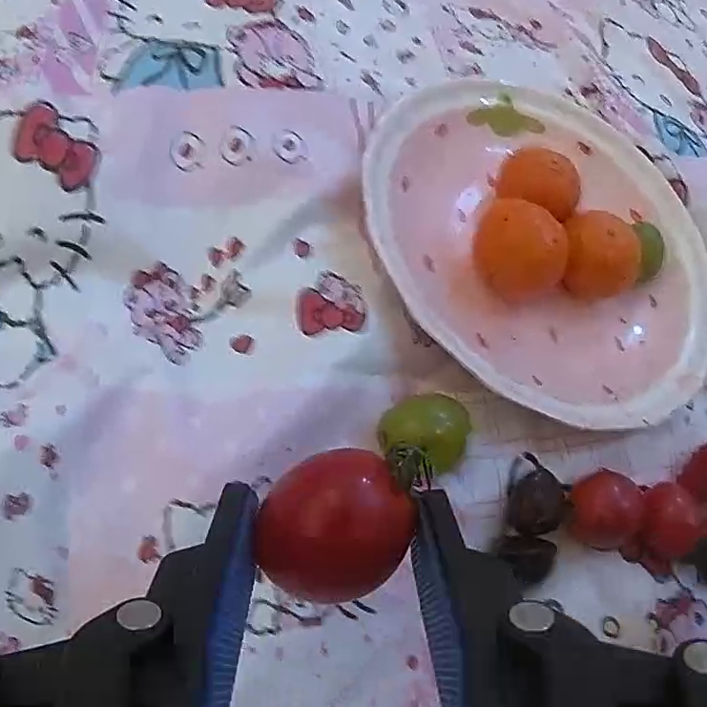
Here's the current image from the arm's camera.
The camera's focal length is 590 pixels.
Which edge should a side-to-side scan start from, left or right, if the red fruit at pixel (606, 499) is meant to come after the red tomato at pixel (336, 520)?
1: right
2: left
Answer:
2
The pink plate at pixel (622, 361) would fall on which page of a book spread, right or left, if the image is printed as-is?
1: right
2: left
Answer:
1
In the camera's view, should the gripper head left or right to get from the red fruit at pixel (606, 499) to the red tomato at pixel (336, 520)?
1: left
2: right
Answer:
1
